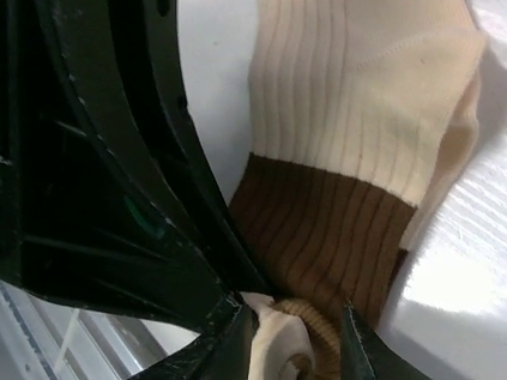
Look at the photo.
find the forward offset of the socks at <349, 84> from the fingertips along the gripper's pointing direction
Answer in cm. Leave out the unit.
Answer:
6.7
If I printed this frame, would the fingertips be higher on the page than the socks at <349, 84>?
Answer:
no
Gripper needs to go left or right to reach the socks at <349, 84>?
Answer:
right
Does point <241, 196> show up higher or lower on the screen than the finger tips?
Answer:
higher
